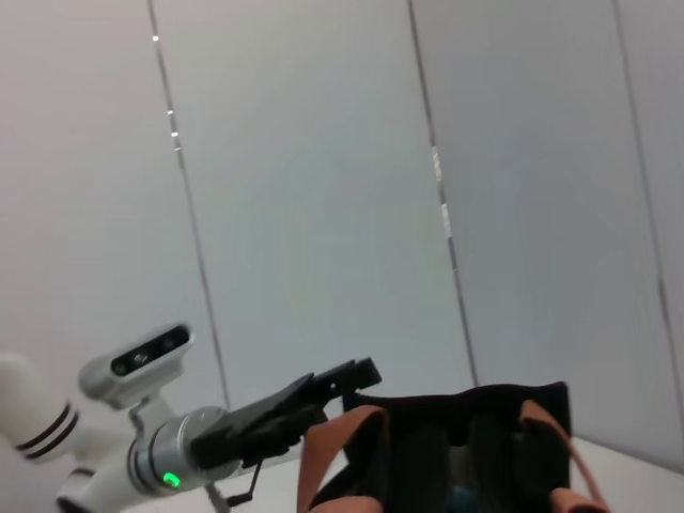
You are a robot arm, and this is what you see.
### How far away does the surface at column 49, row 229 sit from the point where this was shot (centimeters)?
The camera is 83.4 cm from the surface at column 49, row 229.

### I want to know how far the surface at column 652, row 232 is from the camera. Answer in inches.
Looks like 28.3 in.

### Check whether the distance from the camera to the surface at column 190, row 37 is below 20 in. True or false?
False

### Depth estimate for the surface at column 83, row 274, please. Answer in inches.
I'd say 33.4 in.

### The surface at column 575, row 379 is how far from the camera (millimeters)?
Looks like 869 mm.

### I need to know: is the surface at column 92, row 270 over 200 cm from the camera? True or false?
False

